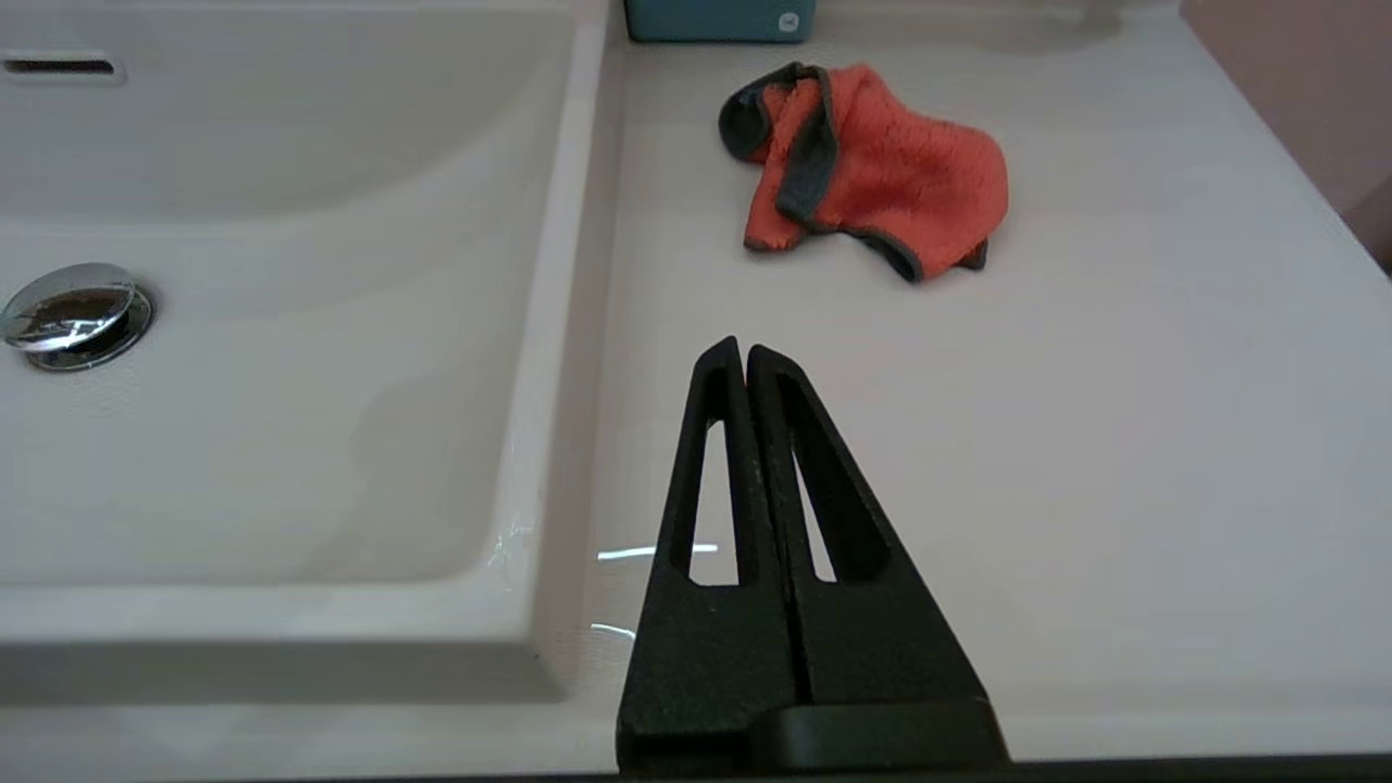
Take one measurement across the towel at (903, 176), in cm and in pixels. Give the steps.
Physical span ≈ 14.9 cm
Edges: (721, 140), (1009, 197)
Span in the image = sqrt((1009 - 721)^2 + (197 - 140)^2) = 294 px
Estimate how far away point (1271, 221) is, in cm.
35.1
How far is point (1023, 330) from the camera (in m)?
0.317
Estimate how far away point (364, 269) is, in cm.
40.5
